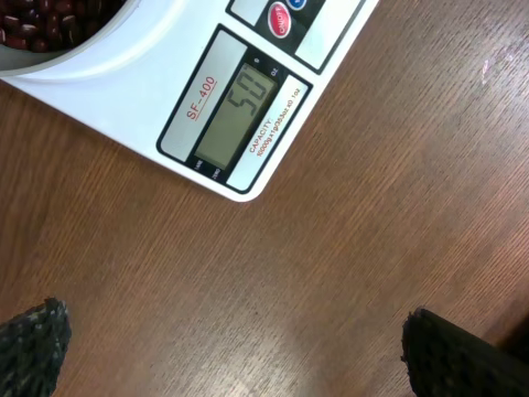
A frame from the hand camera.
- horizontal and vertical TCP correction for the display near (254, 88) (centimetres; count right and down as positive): [+0.6, -4.3]
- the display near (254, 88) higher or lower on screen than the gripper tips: higher
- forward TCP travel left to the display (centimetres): 11.4
